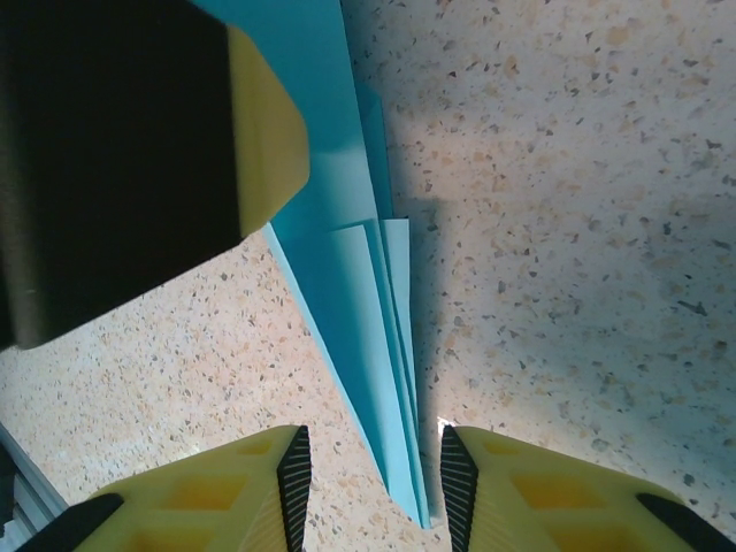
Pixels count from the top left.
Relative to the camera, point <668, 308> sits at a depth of 10 cm.
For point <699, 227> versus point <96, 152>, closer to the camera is point <96, 152>.
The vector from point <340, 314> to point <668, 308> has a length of 8 cm.
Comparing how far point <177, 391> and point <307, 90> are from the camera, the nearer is point <307, 90>.
